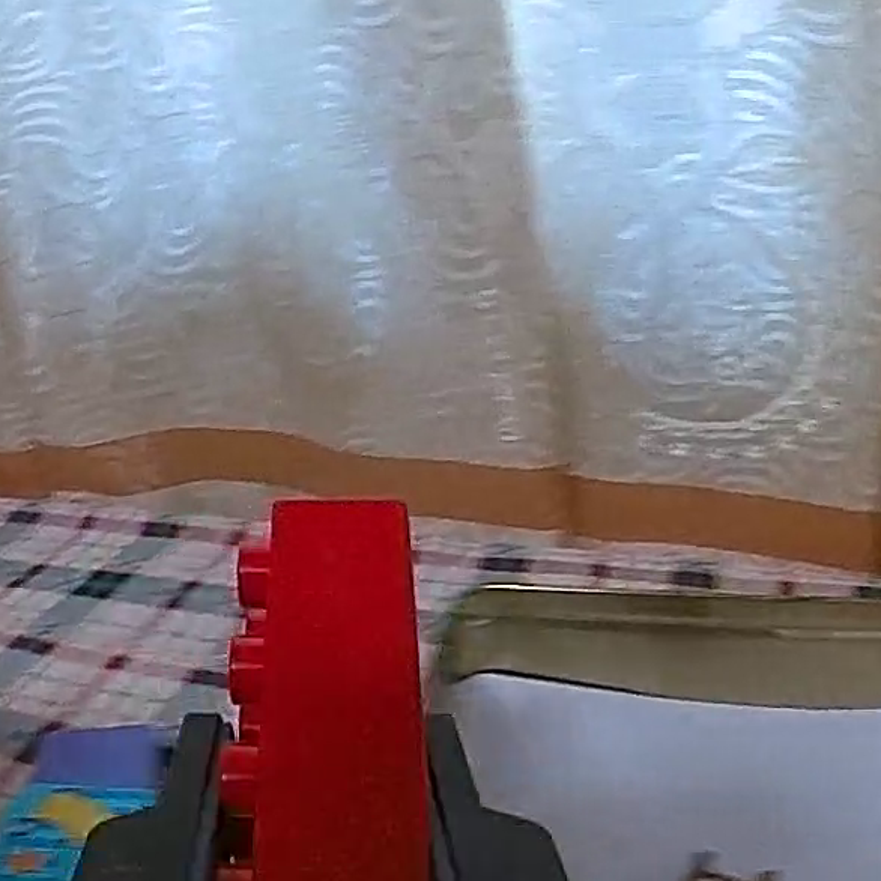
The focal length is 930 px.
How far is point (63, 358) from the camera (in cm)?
46.7
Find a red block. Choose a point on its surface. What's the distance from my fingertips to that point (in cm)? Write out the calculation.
Where the fingertips would meet: at (318, 759), depth ≈ 12.9 cm
Red block: at (319, 787), depth ≈ 9.9 cm
Forward = object depth − fingertip depth = 9.9 − 12.9 = -3.0 cm
Right of the fingertips ≈ 0.0 cm
Down from the fingertips ≈ -0.5 cm
Total distance = √(forward² + right² + down²) = √((-3.0)² + 0.0² + (-0.5)²) = 3.0 cm
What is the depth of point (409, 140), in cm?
35.3
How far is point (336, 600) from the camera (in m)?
0.116
